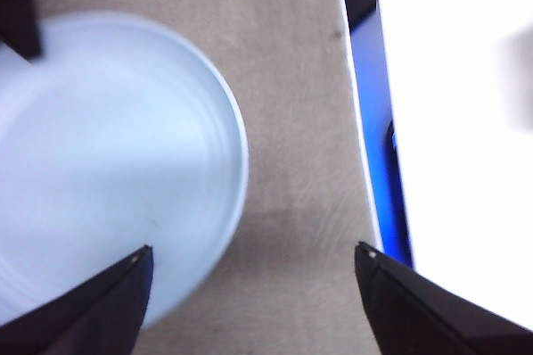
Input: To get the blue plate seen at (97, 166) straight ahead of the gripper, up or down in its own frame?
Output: Move the gripper down.
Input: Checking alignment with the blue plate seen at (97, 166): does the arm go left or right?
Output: Left, as far as I can tell.
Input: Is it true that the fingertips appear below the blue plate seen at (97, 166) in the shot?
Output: Yes.
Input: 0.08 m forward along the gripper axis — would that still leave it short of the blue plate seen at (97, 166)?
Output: yes
